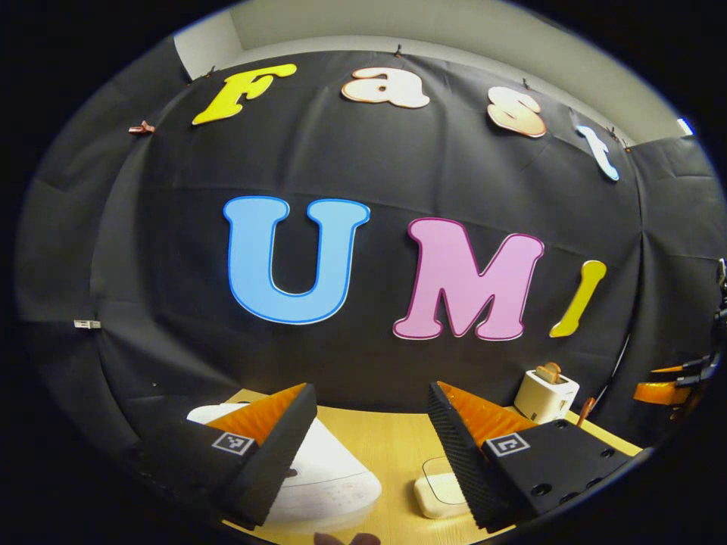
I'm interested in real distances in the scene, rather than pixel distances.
Give me the direct distance from the point at 507,182 to the point at 296,157.

52.2 centimetres.

How far apart, point to point, are the point at 436,174 and the point at 330,178?

24.0 centimetres.

How far is the point at 248,126 from where the picture was taken?

48.1 centimetres.

How far back from the lens is the point at 436,174?

49.7 centimetres.

If I'm looking through this camera, how far away is the point at 505,140?

49.2 centimetres.

I'd like the distance from the camera to the point at 296,157.

49.0 centimetres.

Report the depth value at the point at 330,178.

49.5 centimetres.

